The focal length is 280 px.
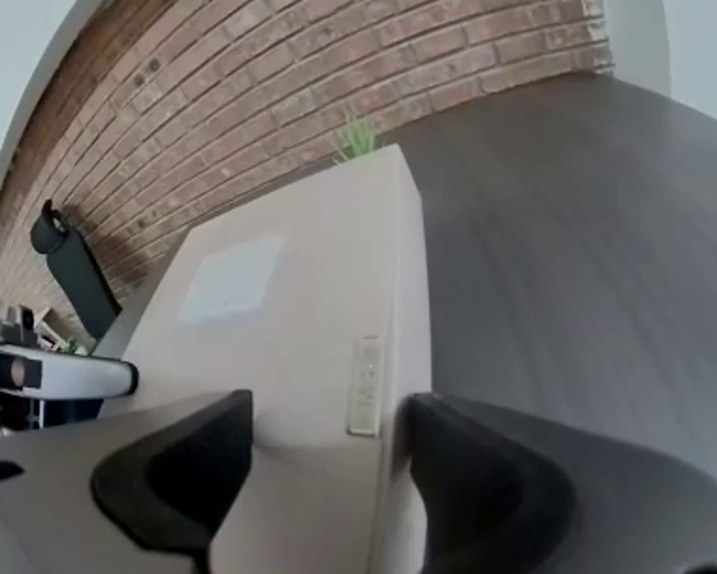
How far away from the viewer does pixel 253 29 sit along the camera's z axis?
0.450 meters

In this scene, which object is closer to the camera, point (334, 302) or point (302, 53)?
point (334, 302)

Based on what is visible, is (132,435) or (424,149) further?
(424,149)

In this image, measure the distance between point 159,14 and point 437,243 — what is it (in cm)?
81.7

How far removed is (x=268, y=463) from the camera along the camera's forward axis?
0.098 metres

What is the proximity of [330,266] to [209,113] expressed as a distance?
0.733m

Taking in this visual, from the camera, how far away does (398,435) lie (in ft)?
0.308

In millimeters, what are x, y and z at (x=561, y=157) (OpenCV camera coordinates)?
(264, -159, 303)

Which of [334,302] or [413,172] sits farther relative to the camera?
[413,172]

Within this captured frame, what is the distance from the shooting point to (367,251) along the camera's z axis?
124 millimetres

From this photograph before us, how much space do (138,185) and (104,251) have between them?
0.486 metres

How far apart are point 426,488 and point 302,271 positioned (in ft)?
0.329

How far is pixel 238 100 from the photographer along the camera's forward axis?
56.9 cm

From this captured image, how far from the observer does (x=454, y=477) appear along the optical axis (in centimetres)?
7.2

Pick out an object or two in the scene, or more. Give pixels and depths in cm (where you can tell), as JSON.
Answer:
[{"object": "folder", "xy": [283, 290], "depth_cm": 13.0}, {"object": "table", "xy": [625, 275]}]

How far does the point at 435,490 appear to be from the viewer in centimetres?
8.0

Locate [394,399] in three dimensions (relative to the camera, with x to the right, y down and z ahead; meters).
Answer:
(0.013, 0.039, 0.096)

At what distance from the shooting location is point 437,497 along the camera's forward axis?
0.078m
